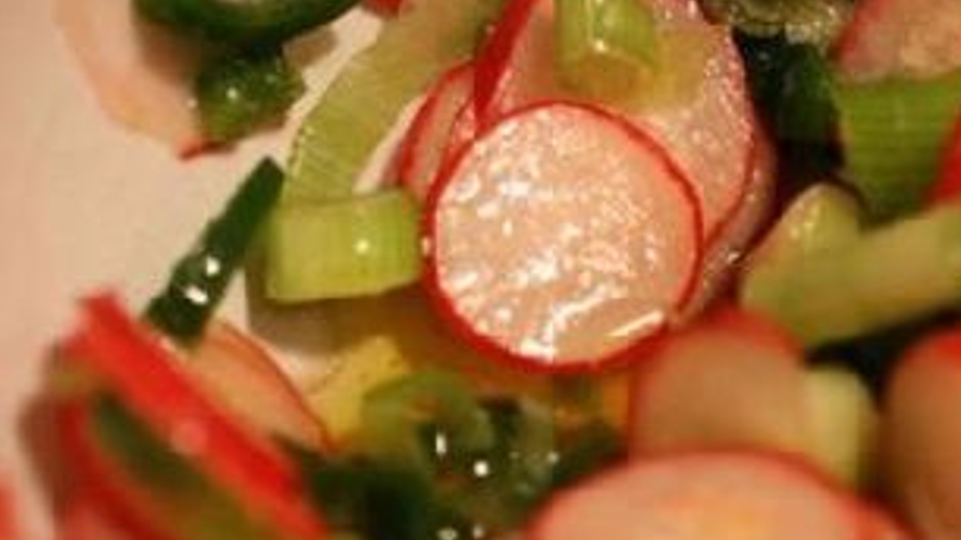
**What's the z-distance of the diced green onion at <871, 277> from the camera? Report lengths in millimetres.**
321 mm

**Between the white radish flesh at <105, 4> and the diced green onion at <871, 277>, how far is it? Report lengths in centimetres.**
8.0 cm

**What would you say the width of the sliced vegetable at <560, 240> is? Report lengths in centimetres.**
2.5 cm

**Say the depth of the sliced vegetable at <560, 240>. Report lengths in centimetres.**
34.5 cm

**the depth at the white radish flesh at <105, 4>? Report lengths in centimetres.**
34.8 cm

